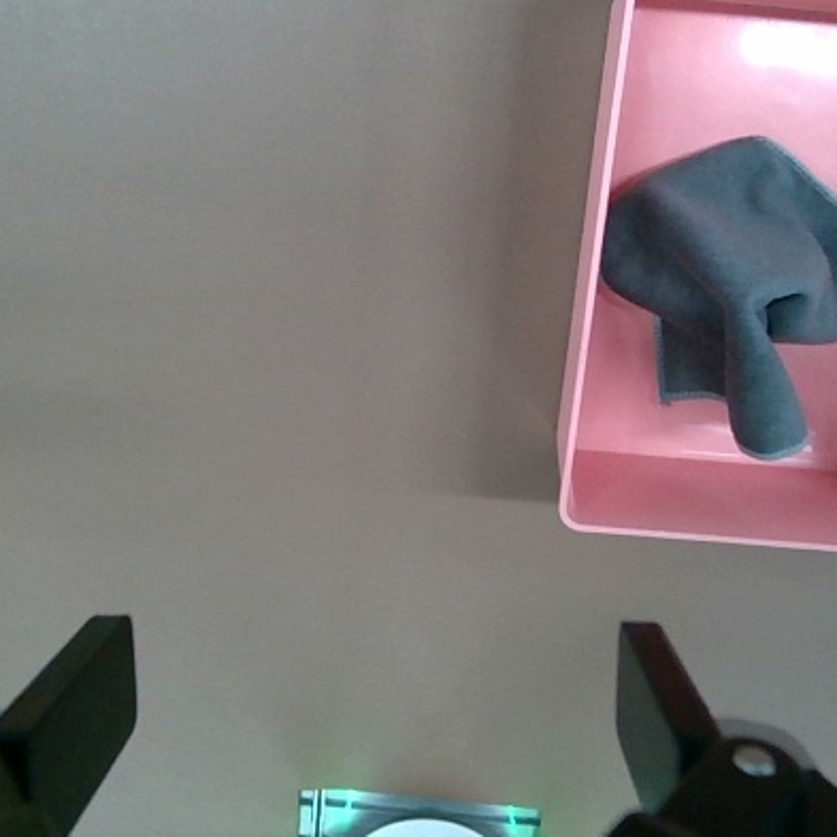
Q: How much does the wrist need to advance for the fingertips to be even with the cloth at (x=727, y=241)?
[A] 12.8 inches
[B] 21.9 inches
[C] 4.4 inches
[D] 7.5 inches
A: [A] 12.8 inches
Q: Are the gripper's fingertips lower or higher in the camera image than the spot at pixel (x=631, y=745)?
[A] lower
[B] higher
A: [B] higher
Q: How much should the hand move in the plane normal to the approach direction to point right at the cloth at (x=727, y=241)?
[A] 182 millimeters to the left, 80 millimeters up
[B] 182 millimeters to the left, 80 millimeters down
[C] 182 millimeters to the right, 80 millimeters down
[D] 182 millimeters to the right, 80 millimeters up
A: [D] 182 millimeters to the right, 80 millimeters up
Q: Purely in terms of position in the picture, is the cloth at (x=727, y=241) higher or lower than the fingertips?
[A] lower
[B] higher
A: [B] higher
